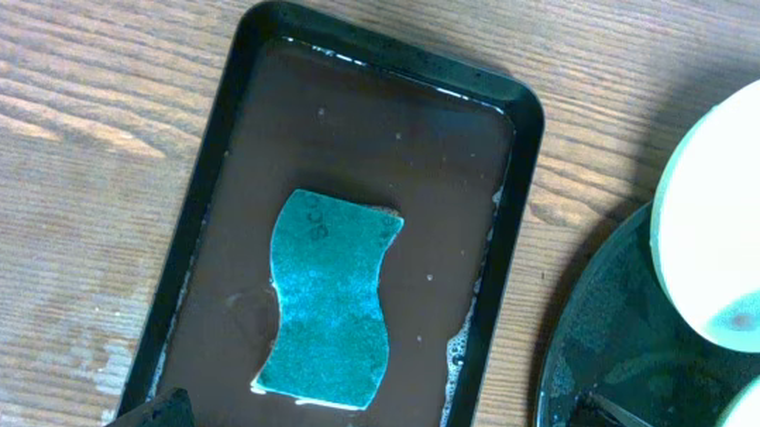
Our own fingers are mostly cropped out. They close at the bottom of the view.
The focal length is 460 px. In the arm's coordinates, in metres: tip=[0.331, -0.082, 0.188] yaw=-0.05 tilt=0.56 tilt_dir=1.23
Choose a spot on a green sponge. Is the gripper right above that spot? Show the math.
Green sponge: pixel (330, 305)
Where the gripper would land: (324, 333)
Gap right in the image: about 0.004 m
Gap up in the image: about 0.017 m
Image right, in the arm's axes = (cos(yaw), sin(yaw)) = (cos(-0.05), sin(-0.05)) = (0.999, -0.050)
Image up, in the arm's axes = (-sin(yaw), cos(yaw)) = (0.050, 0.999)
Move = gap right * image right + gap up * image up = 0.004 * (0.999, -0.050) + 0.017 * (0.050, 0.999) = (0.005, 0.017) m
Goal = tip + move = (0.331, -0.082) + (0.005, 0.017) = (0.336, -0.065) m
Distance to move = sqrt(0.005^2 + 0.017^2) = 0.018 m
Lined up (within 0.02 m)? 0.018 < 0.02, so yes
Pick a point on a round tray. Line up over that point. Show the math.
Round tray: pixel (605, 324)
Where the gripper would land: (324, 333)
Gap right in the image: about 0.189 m
Gap up in the image: about 0.004 m
Image right, in the arm's axes = (cos(yaw), sin(yaw)) = (cos(-0.05), sin(-0.05)) = (0.999, -0.050)
Image up, in the arm's axes = (-sin(yaw), cos(yaw)) = (0.050, 0.999)
Move = gap right * image right + gap up * image up = 0.189 * (0.999, -0.050) + 0.004 * (0.050, 0.999) = (0.189, -0.005) m
Goal = tip + move = (0.331, -0.082) + (0.189, -0.005) = (0.520, -0.087) m
Distance to move = sqrt(0.189^2 + (-0.005)^2) = 0.189 m
Lined up already (within 0.02 m)? 0.189 >= 0.02, so no
